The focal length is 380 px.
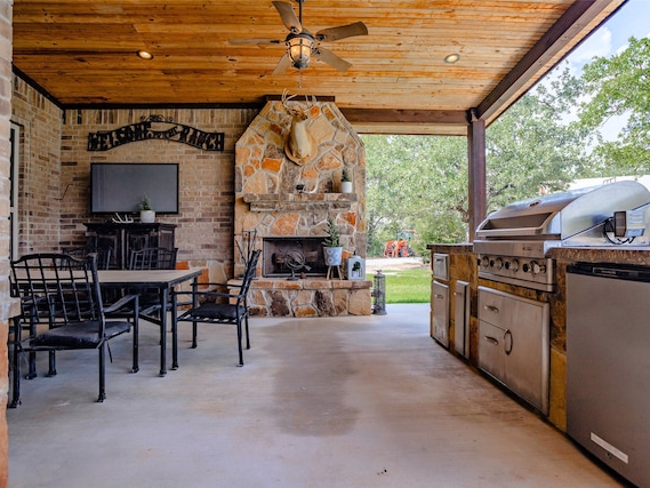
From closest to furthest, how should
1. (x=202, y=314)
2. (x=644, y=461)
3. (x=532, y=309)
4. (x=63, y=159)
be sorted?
(x=644, y=461) < (x=532, y=309) < (x=202, y=314) < (x=63, y=159)

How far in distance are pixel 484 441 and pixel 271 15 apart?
3.80m

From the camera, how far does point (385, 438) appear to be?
6.01ft

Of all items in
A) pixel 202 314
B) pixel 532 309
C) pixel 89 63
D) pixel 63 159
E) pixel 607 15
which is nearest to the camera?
pixel 532 309

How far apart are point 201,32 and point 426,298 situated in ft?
16.0

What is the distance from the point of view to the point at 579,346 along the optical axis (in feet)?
5.47

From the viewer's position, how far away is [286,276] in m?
5.16

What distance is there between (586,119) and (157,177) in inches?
251

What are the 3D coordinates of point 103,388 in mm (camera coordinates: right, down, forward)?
(-1327, 862, 2270)

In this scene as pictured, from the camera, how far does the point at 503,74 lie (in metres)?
4.59

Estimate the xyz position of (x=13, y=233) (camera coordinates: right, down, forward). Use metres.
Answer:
(-3.78, -0.12, 4.60)

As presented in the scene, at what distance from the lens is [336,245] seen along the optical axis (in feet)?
16.4

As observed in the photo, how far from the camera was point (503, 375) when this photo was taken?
2346 millimetres

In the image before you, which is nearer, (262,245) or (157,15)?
(157,15)

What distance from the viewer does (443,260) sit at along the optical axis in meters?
3.38

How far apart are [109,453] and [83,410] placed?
58cm

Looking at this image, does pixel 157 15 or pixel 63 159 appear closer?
pixel 157 15

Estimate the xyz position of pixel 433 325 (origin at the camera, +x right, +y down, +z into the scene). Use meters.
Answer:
(1.05, 0.78, 3.64)

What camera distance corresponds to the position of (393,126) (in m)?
5.65

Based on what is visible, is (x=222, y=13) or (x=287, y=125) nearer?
(x=222, y=13)

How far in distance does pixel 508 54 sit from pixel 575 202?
2998mm

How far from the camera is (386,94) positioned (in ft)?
16.7

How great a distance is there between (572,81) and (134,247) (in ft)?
31.8
